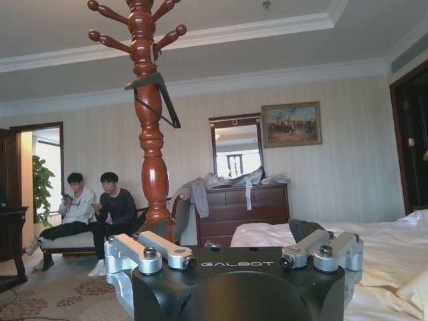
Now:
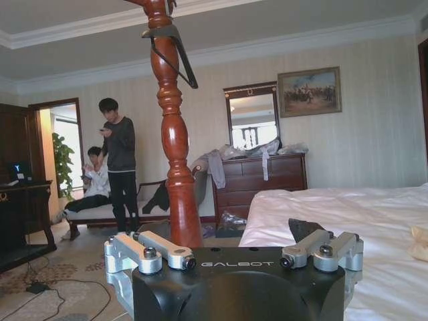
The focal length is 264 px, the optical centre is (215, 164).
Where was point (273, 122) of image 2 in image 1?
[257, 150]
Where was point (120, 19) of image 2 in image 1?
[110, 49]
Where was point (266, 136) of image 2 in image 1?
[251, 164]
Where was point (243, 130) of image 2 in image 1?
[228, 156]
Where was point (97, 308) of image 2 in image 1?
out of view
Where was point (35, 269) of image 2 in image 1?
[0, 305]
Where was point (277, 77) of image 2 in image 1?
[261, 109]
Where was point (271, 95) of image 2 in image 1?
[255, 125]
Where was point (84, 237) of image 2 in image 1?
[58, 268]
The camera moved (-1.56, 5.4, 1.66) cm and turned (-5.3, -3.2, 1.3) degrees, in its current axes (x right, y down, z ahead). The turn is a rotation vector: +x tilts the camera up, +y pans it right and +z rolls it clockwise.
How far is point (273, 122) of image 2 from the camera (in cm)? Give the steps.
In image 1: (257, 150)
Lens distortion: small
Without the rotation = (257, 150) rotated by (5.3, 3.2, -1.3) degrees = (272, 124)
Shift in y = 124 − 122 = 2 px, too small to triangulate
Estimated depth ≈ 366.6 cm
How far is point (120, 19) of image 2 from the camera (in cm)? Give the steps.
In image 1: (110, 49)
Lens distortion: small
Without the rotation = (110, 49) rotated by (5.3, 3.2, -1.3) degrees = (120, 24)
Shift in y = 24 − 19 = 5 px, too small to triangulate
Estimated depth ≈ 300.4 cm
